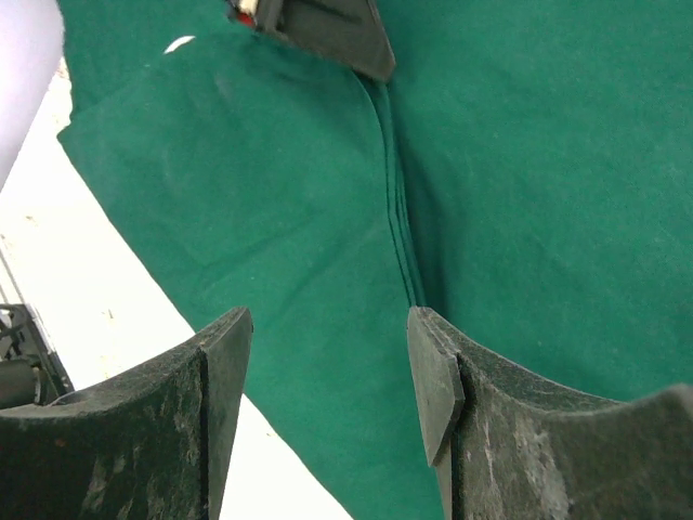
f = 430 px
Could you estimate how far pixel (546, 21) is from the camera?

Maybe 0.230m.

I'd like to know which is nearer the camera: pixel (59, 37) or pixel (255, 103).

It's pixel (255, 103).

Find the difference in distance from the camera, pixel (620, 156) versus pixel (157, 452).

Roughly 0.136m farther from the camera.

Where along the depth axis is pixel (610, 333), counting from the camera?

Somewhere near 0.210m.

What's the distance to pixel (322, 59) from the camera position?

I'd estimate 0.282m.

